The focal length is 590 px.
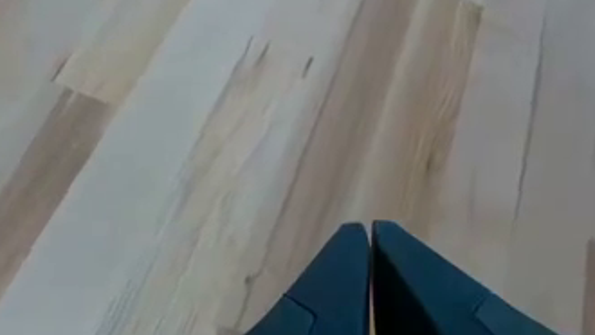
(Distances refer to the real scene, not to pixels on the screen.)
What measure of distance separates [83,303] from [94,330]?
0.043ft

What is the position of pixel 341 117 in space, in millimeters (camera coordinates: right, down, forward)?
(25, -28, 332)

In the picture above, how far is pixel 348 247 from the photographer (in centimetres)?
9.3

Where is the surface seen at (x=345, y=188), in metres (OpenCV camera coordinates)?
(0.026, 0.011, 0.312)

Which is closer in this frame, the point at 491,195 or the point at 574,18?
the point at 491,195

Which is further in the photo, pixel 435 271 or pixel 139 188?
pixel 139 188

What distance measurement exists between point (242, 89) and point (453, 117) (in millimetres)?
126

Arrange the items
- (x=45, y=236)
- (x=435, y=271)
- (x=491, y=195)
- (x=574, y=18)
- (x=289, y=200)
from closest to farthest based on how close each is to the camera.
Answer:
1. (x=435, y=271)
2. (x=45, y=236)
3. (x=289, y=200)
4. (x=491, y=195)
5. (x=574, y=18)

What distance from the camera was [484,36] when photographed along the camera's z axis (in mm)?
382

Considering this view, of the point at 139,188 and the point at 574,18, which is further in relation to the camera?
the point at 574,18

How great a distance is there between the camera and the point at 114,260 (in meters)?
0.273

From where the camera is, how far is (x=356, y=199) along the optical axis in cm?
31.0

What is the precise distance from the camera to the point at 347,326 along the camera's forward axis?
0.067 metres

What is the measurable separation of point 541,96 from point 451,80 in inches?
2.42

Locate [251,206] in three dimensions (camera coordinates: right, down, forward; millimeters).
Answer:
(-23, 19, 298)

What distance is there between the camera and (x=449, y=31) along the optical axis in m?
0.379

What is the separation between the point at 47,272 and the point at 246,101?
5.22 inches

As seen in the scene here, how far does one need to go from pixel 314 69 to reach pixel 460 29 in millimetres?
110

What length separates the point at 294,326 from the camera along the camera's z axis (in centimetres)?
6.7

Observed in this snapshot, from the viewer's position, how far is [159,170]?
0.298 meters

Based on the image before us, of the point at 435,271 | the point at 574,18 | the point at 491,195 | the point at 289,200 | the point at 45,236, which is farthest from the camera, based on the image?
the point at 574,18

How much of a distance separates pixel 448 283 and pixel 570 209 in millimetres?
287

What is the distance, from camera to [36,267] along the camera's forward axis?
266 mm
